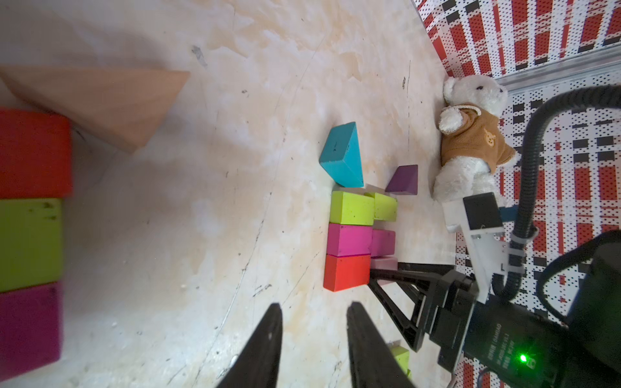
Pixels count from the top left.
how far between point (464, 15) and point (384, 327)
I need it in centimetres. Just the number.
58.0

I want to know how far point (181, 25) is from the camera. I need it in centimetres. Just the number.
12.5

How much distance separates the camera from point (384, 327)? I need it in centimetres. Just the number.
29.7

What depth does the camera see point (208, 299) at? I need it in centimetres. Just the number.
13.5

